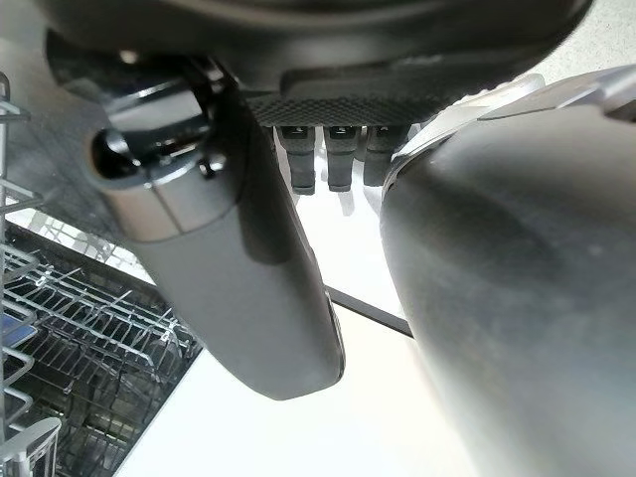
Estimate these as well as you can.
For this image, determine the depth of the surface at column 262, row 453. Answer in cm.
~37.7 centimetres

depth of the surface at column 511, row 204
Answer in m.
~0.067 metres

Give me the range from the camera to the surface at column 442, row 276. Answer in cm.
~6.8 centimetres

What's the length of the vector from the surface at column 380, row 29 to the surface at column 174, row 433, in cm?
~44.7 centimetres

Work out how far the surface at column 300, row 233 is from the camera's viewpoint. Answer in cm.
~6.9 centimetres

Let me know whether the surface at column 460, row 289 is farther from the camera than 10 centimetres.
No

